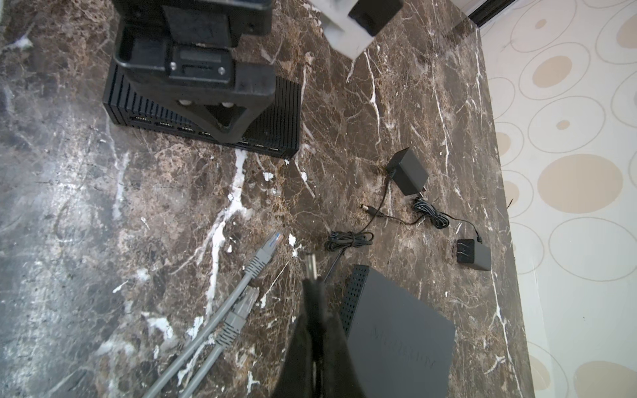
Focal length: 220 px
Query: I want to know how far the point at (468, 240) is from the camera.
Result: about 346 mm
Query: For the point at (410, 102) and the point at (75, 154), how much farther from the camera is the first?
Result: about 203 mm
Query: What depth would a depth sensor at the camera report for the point at (501, 218)?
Result: about 448 mm
